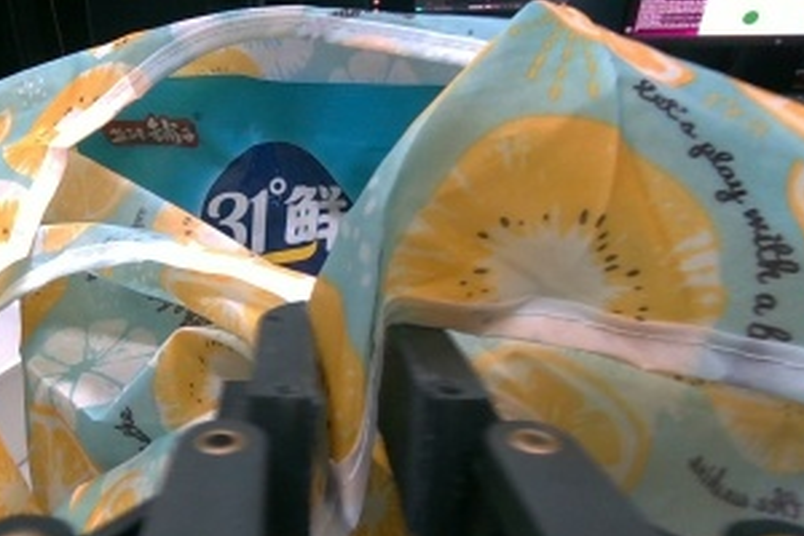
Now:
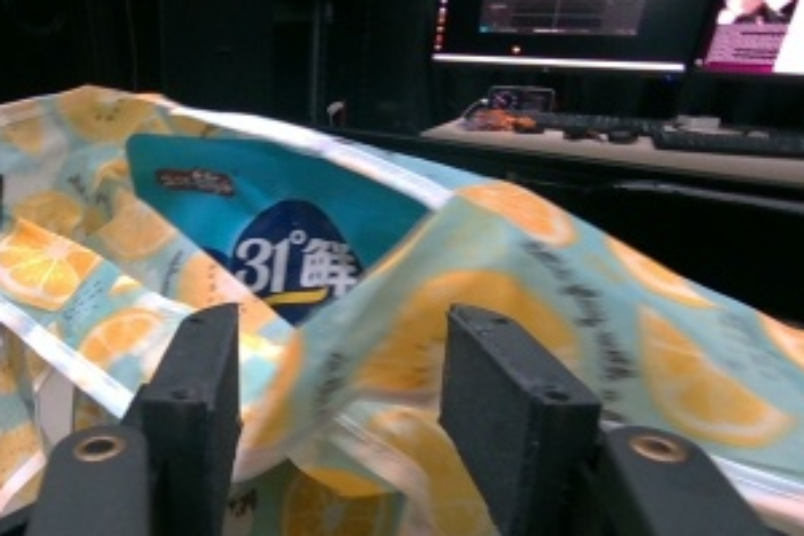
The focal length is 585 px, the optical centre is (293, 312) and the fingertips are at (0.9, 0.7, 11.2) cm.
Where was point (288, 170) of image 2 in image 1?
[261, 105]
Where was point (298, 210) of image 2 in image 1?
[277, 154]
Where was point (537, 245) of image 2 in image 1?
[648, 83]
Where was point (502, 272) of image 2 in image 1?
[603, 120]
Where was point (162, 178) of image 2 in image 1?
[110, 132]
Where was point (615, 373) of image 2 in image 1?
[771, 269]
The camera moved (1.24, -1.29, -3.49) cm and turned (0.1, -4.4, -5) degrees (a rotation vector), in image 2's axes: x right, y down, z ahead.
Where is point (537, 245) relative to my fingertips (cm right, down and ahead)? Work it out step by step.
Same point in image 1: (648, 83)
Lens distortion: small
Corrected for the turn = (648, 83) rotated by (-0.1, 4.4, 5) degrees = (732, 107)
Parallax in x = 732 − 537 = 195 px
Pixels from centre = 732 − 293 = 439 px
Depth = (focal length × move right − pixels from centre × move ahead) / parallax = (585 × 1.24 − 439 × (-3.49)) / 195 = (725.4 − (-1532.11)) / 195 = 2257.51 / 195 = 11.6 cm
Right of the camera = (x − centre x) × depth / focal length = (537 − 293) × 11.6 / 585 = 4.8 cm
Down from the camera = (y − centre y) × depth / focal length = (245 − 312) × 11.6 / 585 = -1.3 cm
Offset = (right, down, depth) − fingertips = (4.8, -1.3, 11.6) − (0.9, 0.7, 11.2) = (3.9, -2.0, 0.4) cm
Between the fingers? no
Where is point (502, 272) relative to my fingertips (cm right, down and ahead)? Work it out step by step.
Same point in image 1: (603, 120)
Lens distortion: small
Corrected for the turn = (603, 120) rotated by (-0.1, 4.4, 5) degrees = (679, 143)
Parallax in x = 679 − 502 = 177 px
Pixels from centre = 679 − 293 = 386 px
Depth = (focal length × move right − pixels from centre × move ahead) / parallax = (585 × 1.24 − 386 × (-3.49)) / 177 = (725.4 − (-1347.14)) / 177 = 2072.54 / 177 = 11.7 cm
Right of the camera = (x − centre x) × depth / focal length = (502 − 293) × 11.7 / 585 = 4.2 cm
Down from the camera = (y − centre y) × depth / focal length = (272 − 312) × 11.7 / 585 = -0.8 cm
Offset = (right, down, depth) − fingertips = (4.2, -0.8, 11.7) − (0.9, 0.7, 11.2) = (3.3, -1.5, 0.5) cm
Between the fingers? maybe
